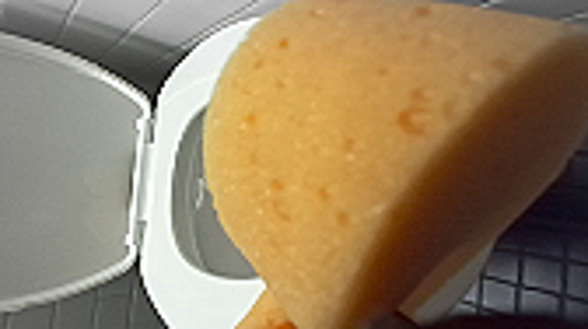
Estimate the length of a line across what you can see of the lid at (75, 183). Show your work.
True span ≈ 35.4 cm
Endpoints: (75, 57), (75, 288)
Span in the image = 288 - 57 = 231 px
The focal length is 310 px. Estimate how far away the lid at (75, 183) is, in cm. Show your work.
Distance = focal length * true span / span in the image = 310 * 35.4 / 231 = 47.5 cm
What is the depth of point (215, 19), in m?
0.481
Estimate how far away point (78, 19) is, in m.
0.517
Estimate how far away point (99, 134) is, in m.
0.493
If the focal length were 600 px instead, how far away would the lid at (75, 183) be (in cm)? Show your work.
Distance = focal length * true span / span in the image = 600 * 35.4 / 231 = 91.9 cm
